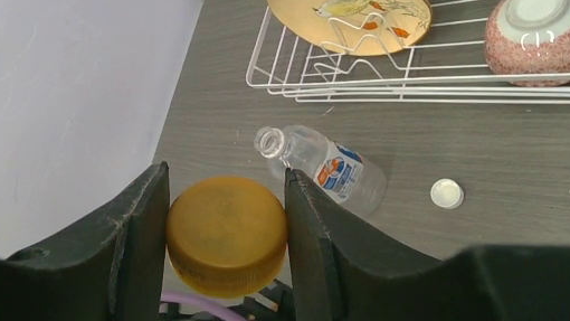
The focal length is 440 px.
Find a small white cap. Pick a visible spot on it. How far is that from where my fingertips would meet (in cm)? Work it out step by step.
Where the fingertips would meet: at (229, 176), depth: about 14.9 cm
Small white cap: at (445, 194), depth: about 46.9 cm
Forward = object depth - fingertip depth = 46.9 - 14.9 = 32.0 cm
Right of the fingertips: about 22.7 cm
Down from the fingertips: about 5.8 cm
Straight-line distance = sqrt(forward^2 + right^2 + down^2) = sqrt(32.0^2 + 22.7^2 + 5.8^2) = 39.7 cm
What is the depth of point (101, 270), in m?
0.073
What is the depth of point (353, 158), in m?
0.484
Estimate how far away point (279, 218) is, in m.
0.135
